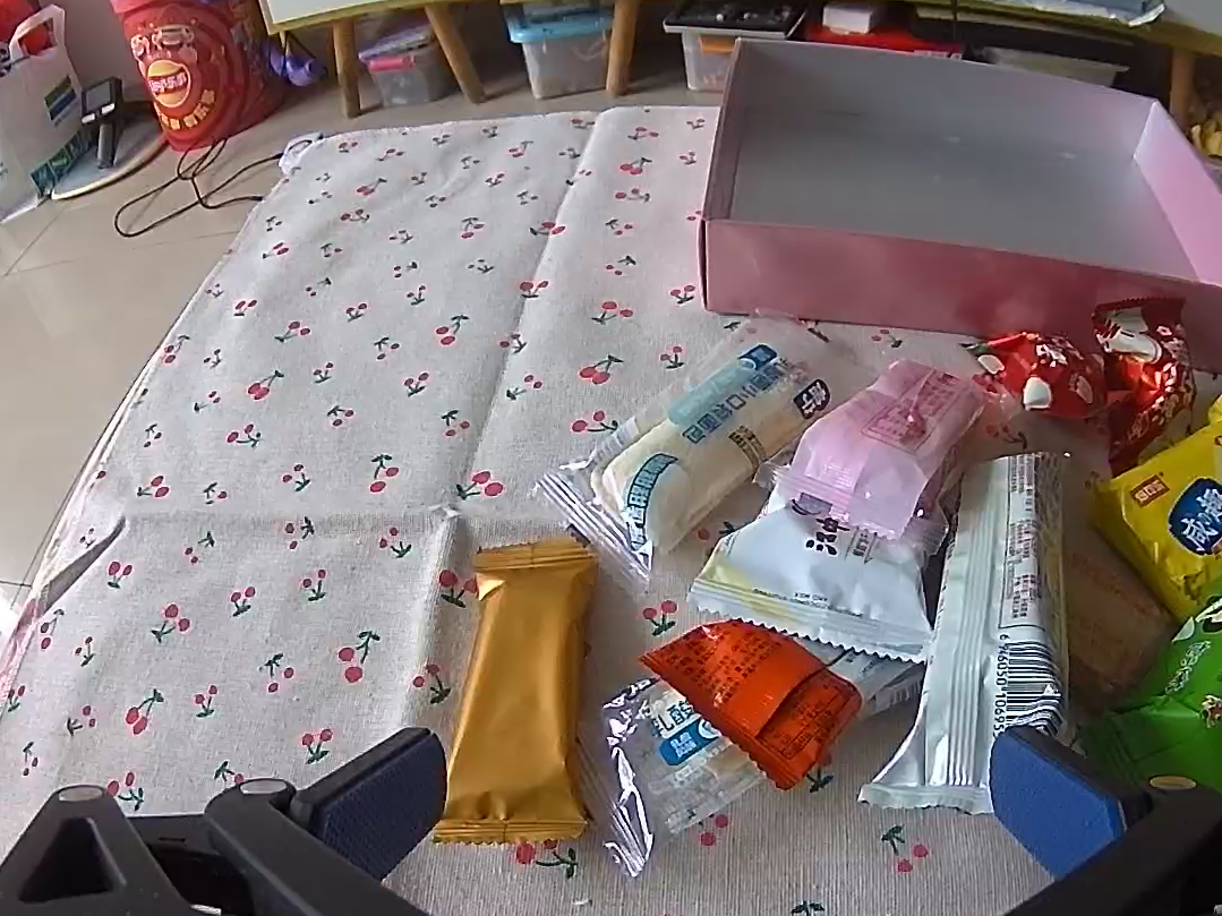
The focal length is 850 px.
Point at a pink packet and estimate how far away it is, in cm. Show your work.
Position in the image: (881, 447)
Opposite edges: (831, 411), (939, 474)
Size in pixels = √((939 - 831)² + (474 - 411)²) = 125 px
True size ≈ 3.6 cm
Distance = focal length · true size / size in pixels = 850 · 3.6 / 125 = 24.5 cm
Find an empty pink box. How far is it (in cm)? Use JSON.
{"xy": [959, 267], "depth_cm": 29.7}
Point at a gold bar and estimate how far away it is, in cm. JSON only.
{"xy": [513, 684], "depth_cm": 22.6}
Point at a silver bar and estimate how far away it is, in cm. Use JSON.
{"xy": [991, 642], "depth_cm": 18.6}
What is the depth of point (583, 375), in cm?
31.3
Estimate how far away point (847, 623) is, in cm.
20.7
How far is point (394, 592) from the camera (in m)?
0.260
